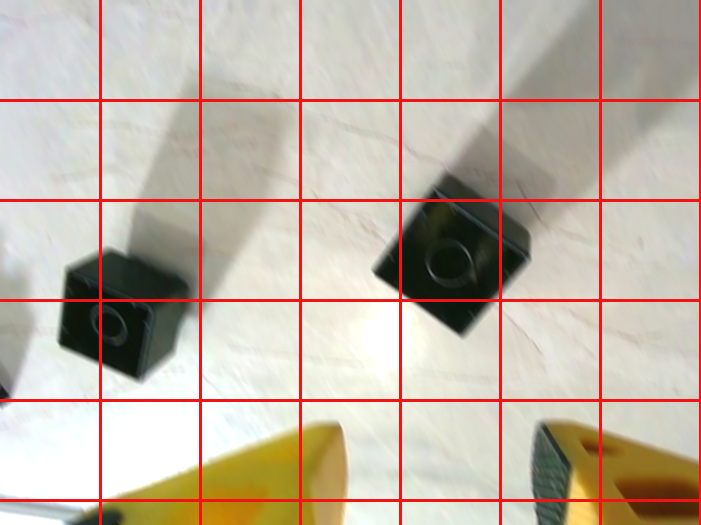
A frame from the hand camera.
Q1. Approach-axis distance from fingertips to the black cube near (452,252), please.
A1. 0.065 m more.

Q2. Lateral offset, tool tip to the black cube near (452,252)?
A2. Best guess: 0.004 m right.

